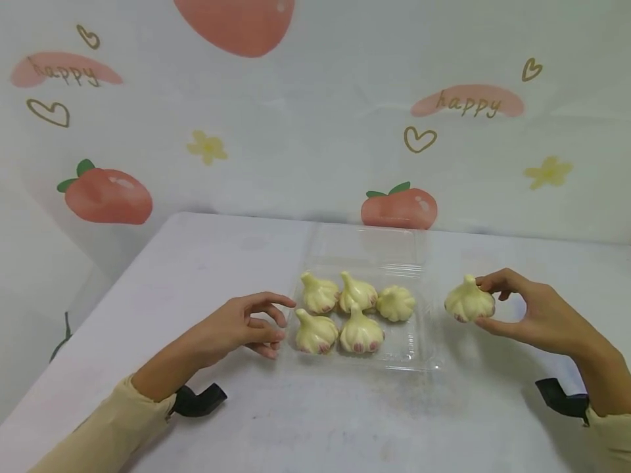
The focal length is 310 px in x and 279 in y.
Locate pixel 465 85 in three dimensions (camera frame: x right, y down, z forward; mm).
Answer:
(214, -239, 415)

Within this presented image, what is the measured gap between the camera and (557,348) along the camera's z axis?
31.9cm

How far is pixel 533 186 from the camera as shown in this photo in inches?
19.90

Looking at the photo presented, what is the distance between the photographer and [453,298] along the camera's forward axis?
391 mm

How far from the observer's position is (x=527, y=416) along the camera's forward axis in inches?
14.53

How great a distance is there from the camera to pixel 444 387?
403 millimetres

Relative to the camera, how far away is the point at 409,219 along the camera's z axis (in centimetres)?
61.9

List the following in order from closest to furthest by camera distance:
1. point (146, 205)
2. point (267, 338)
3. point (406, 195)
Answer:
point (267, 338) → point (406, 195) → point (146, 205)

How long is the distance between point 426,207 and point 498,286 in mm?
259

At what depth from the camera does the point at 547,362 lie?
41.5 centimetres

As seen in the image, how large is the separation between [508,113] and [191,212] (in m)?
0.65

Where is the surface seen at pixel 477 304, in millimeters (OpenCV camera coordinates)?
(208, 97, 374)

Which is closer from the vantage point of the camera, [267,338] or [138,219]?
[267,338]

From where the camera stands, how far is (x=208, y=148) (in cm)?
57.1

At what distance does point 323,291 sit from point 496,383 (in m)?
0.28

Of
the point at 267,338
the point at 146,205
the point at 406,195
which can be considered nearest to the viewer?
the point at 267,338

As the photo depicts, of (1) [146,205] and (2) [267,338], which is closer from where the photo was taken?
(2) [267,338]

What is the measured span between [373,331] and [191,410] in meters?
0.24

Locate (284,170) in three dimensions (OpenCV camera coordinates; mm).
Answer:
(-56, -137, 581)

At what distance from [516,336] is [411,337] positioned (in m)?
0.16

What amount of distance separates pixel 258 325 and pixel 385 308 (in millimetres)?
186

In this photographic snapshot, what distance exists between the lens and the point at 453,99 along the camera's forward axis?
427 mm
